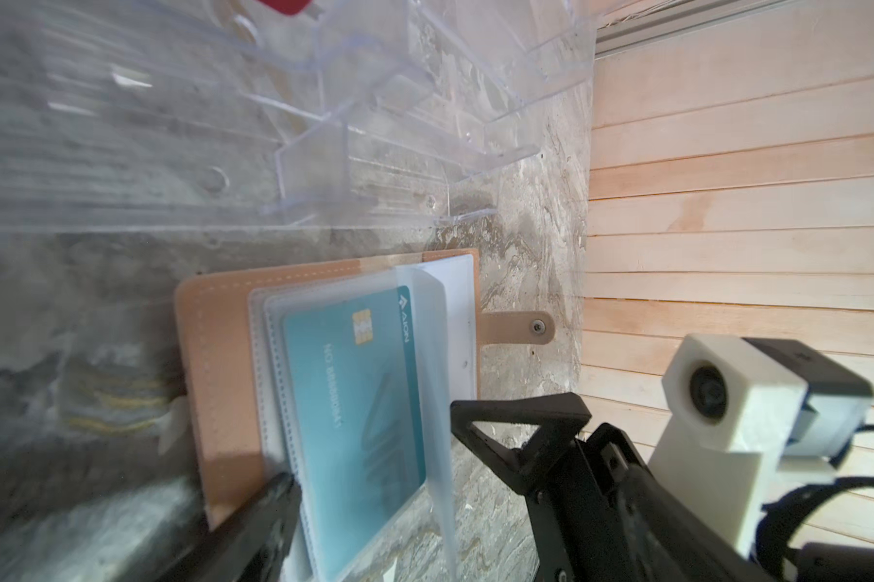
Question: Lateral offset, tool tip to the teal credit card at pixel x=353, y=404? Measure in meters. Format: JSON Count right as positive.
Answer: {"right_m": -0.036}

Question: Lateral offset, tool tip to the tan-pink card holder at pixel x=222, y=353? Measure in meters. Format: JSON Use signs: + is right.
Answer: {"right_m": -0.058}

